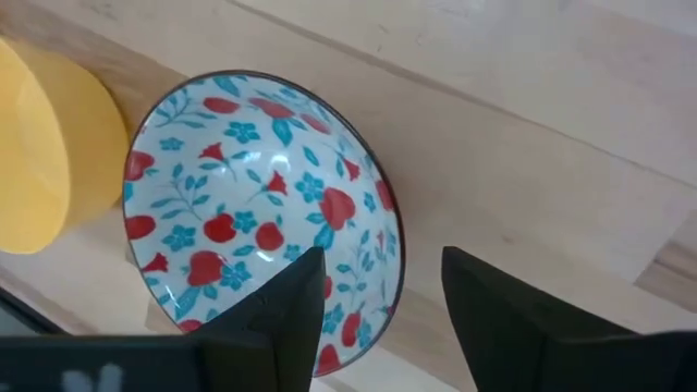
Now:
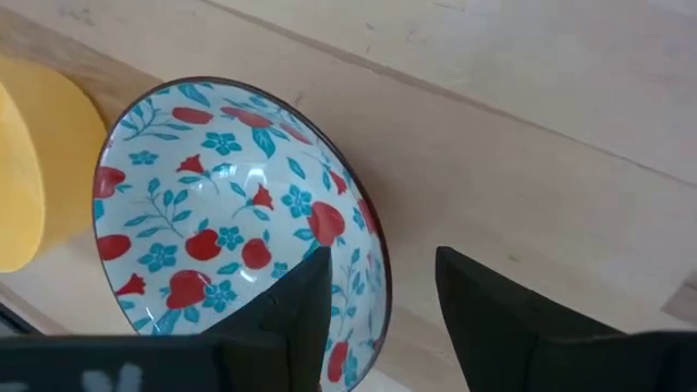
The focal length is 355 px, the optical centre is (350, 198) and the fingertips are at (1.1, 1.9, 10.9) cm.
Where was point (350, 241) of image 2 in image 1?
[359, 223]
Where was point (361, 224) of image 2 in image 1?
[372, 207]
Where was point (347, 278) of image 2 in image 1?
[357, 257]
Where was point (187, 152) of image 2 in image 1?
[210, 140]
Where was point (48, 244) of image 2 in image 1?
[69, 226]
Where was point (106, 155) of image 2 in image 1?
[138, 140]
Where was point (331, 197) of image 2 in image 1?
[343, 183]
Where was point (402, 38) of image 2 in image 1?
[411, 40]
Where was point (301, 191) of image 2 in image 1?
[314, 178]
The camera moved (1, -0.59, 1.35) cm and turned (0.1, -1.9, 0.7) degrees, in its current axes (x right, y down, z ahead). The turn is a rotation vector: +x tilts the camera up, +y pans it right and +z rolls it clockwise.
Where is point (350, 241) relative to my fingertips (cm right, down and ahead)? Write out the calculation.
Match in image 1: (359, 223)
Lens distortion: small
With the camera's turn undone = (359, 223) rotated by (-0.1, 1.9, -0.7) degrees = (371, 223)
Disparity in x = 371 - 350 = 21 px
Pixels from centre = 371 - 350 = 21 px
Depth = (focal length × move right - pixels from centre × move ahead) / disparity = (355 × 1 - 21 × 1.35) / 21 = (355 - 28.35) / 21 = 326.65 / 21 = 15.6 cm
Right of the camera = (x - centre x) × depth / focal length = (350 - 350) × 15.6 / 355 = 0.0 cm
Down from the camera = (y - centre y) × depth / focal length = (241 - 198) × 15.6 / 355 = 1.9 cm
Offset = (right, down, depth) - fingertips = (0.0, 1.9, 15.6) - (1.1, 1.9, 10.9) = (-1.1, 0.0, 4.7) cm
Would the fingertips close on that exact spot? no
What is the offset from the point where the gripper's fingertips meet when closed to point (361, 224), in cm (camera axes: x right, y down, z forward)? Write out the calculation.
Match in image 1: (372, 207)
Lens distortion: small
With the camera's turn undone = (372, 207) rotated by (-0.1, 1.9, -0.7) degrees = (384, 207)
Disparity in x = 384 - 361 = 23 px
Pixels from centre = 384 - 350 = 34 px
Depth = (focal length × move right - pixels from centre × move ahead) / disparity = (355 × 1 - 34 × 1.35) / 23 = (355 - 45.9) / 23 = 309.1 / 23 = 13.4 cm
Right of the camera = (x - centre x) × depth / focal length = (361 - 350) × 13.4 / 355 = 0.4 cm
Down from the camera = (y - centre y) × depth / focal length = (224 - 198) × 13.4 / 355 = 1.0 cm
Offset = (right, down, depth) - fingertips = (0.4, 1.0, 13.4) - (1.1, 1.9, 10.9) = (-0.7, -0.9, 2.5) cm
Would the fingertips close on that exact spot? no
